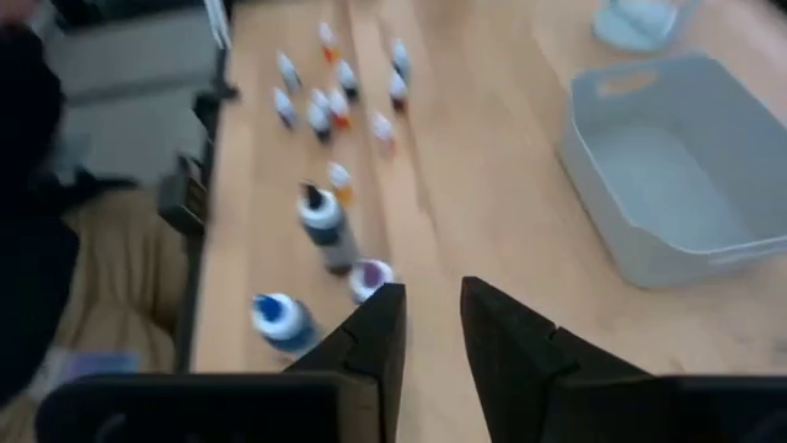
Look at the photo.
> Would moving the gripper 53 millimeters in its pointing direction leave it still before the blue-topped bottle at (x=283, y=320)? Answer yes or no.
Yes.
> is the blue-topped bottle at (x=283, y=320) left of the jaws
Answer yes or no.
Yes.
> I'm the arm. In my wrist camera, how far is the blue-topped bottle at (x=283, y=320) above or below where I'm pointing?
92 millimeters down.
